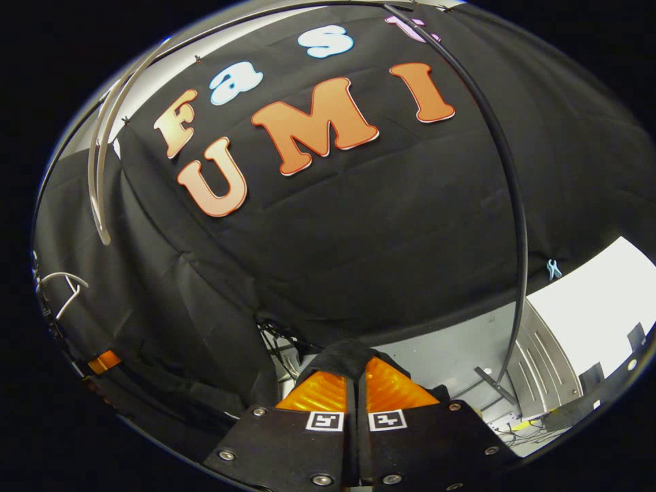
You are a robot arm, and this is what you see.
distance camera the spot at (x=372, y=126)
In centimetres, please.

64.9

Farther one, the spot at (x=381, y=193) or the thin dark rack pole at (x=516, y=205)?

spot at (x=381, y=193)

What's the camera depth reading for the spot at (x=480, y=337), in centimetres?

92.6

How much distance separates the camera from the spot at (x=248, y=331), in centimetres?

103.7

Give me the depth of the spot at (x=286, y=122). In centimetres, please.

66.9

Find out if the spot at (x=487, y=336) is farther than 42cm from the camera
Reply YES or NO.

YES

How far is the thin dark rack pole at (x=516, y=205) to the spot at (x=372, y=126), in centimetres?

60.5

